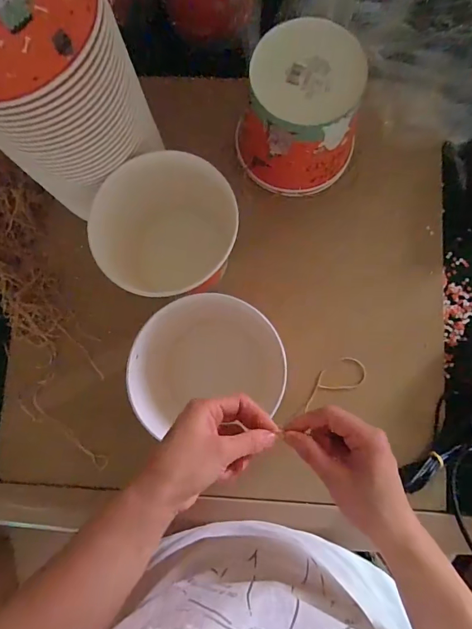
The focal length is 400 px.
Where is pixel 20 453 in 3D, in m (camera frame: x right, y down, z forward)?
(-0.290, 0.187, 0.543)

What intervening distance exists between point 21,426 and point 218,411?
0.351 m

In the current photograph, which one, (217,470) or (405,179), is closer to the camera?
(217,470)

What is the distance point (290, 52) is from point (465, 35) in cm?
28.7

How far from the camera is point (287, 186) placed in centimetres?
54.9

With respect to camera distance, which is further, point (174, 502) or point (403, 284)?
point (403, 284)

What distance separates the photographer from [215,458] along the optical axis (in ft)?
1.011

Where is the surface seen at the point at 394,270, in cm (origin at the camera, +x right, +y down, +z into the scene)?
(22.8, -6.4, 58.2)

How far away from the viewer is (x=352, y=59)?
45.0 cm

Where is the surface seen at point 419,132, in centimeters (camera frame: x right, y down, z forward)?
(26.0, -25.9, 57.3)

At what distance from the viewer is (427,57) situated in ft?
1.845

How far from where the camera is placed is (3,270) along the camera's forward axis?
559mm

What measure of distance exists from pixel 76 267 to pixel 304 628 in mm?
483

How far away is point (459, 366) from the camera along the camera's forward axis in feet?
1.766

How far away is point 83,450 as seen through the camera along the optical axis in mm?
546

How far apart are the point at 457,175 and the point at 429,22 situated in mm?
214

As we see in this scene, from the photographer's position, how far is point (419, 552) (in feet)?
0.969

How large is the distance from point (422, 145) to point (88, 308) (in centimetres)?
52.3

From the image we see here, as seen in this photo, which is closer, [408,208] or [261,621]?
[261,621]

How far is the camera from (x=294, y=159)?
1.639ft

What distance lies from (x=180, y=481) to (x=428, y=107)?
1.926 ft
